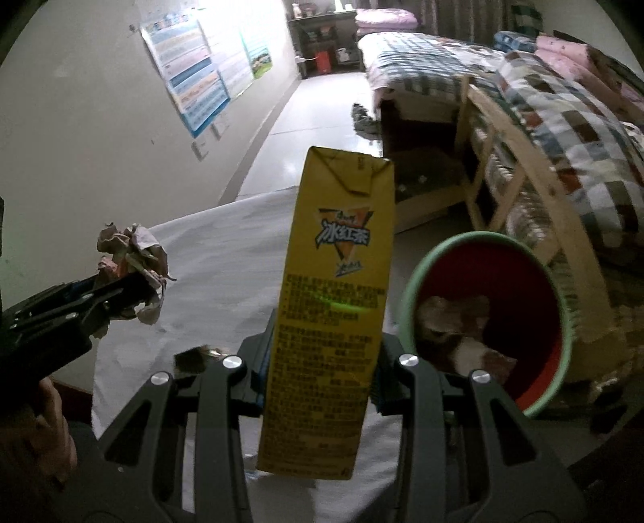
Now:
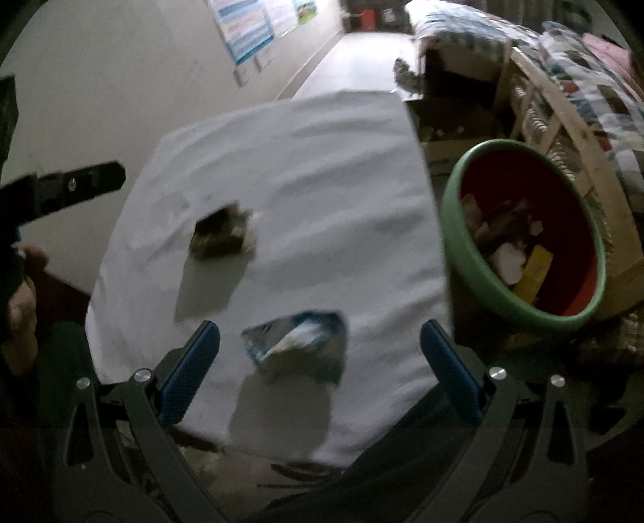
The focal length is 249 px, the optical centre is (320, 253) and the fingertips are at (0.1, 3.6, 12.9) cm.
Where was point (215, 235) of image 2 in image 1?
[194, 372]
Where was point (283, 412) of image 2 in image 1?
[279, 507]
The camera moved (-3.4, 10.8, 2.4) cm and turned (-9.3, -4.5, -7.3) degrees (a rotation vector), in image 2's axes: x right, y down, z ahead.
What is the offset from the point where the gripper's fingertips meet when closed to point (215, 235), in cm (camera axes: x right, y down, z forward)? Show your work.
In image 1: (194, 372)
Lens distortion: too large to triangulate
Depth by eye ≈ 26.9 cm
Right of the camera ≈ -12.1 cm
Down from the camera ≈ -2.1 cm
From the fingertips = (right, down, depth) - fingertips = (-12.1, -2.1, 26.9) - (0.1, 3.6, 12.9) = (-12.2, -5.7, 14.0) cm
Between the fingers? no
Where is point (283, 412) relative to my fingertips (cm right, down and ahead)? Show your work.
In image 1: (279, 507)
Lens distortion: too large to triangulate
Depth by eye ≈ 19.0 cm
Right of the camera ≈ -3.3 cm
Down from the camera ≈ 14.6 cm
From the fingertips = (right, down, depth) - fingertips = (-3.3, 14.6, 19.0) - (0.1, 3.6, 12.9) = (-3.4, 11.0, 6.1) cm
Between the fingers? no
